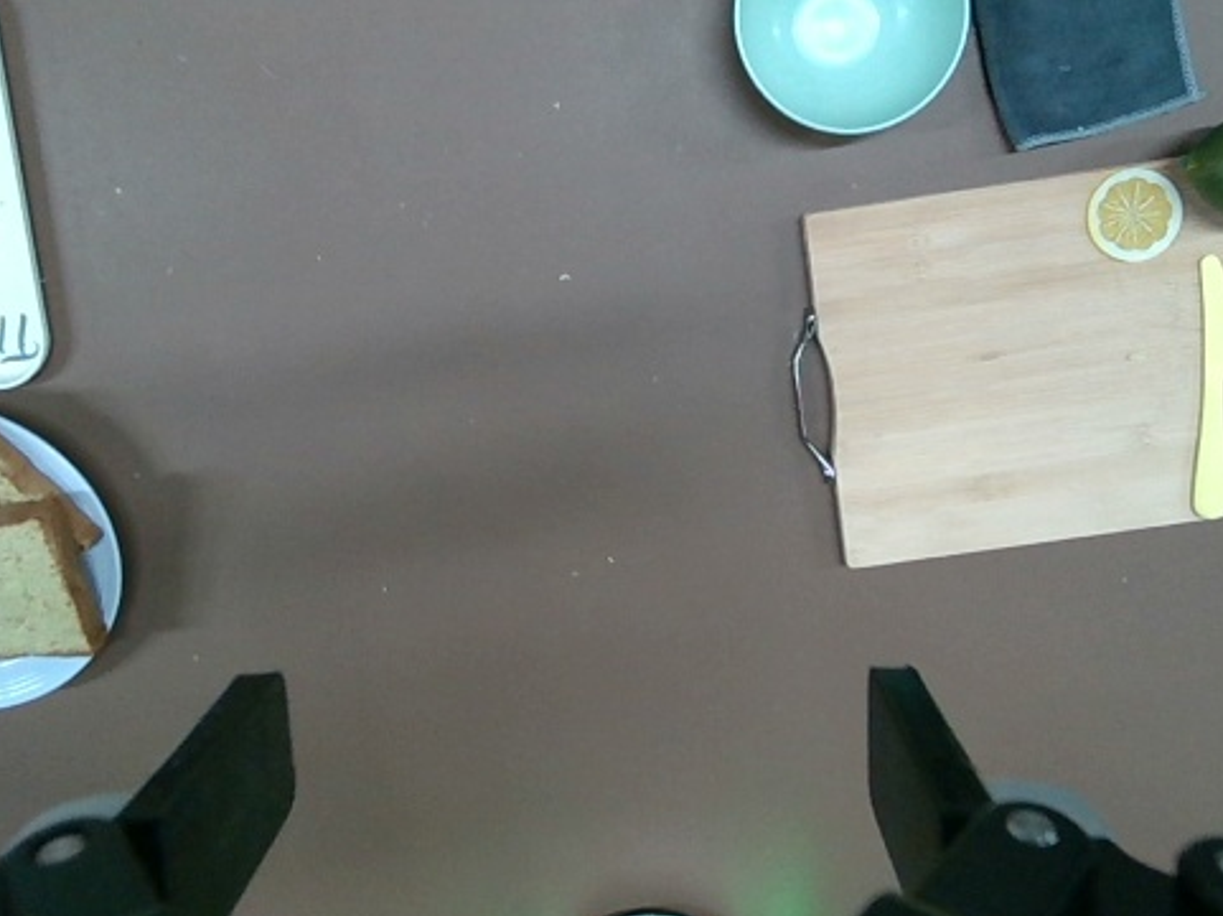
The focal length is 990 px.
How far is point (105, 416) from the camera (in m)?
0.65
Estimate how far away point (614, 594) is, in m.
0.67
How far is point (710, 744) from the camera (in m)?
0.69
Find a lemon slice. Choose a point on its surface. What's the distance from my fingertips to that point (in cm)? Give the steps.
Where the fingertips would meet: at (581, 685), depth ≈ 16.4 cm
Lemon slice: at (1135, 209), depth ≈ 61.1 cm
Ahead = object depth − fingertip depth = 61.1 − 16.4 = 44.7 cm
Right of the fingertips ≈ 31.6 cm
Down from the fingertips ≈ -13.3 cm
Straight-line distance = √(ahead² + right² + down²) = √(44.7² + 31.6² + (-13.3)²) = 56.3 cm
